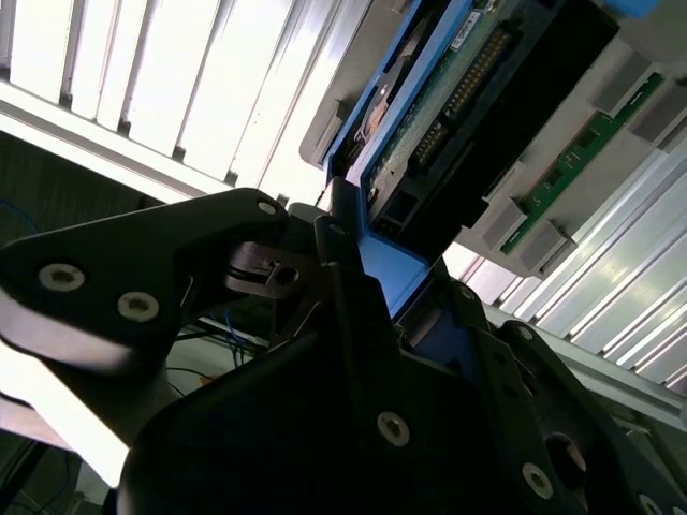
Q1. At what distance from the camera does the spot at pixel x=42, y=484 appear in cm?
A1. about 178.9 centimeters

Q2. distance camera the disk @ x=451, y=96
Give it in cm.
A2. about 10.8 centimeters

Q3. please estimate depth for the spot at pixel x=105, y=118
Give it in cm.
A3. about 29.0 centimeters

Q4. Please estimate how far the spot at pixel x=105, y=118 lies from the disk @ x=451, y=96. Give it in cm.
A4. about 26.8 centimeters

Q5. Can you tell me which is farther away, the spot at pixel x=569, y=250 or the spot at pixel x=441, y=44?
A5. the spot at pixel x=569, y=250

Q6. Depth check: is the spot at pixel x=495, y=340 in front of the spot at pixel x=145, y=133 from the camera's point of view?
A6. yep

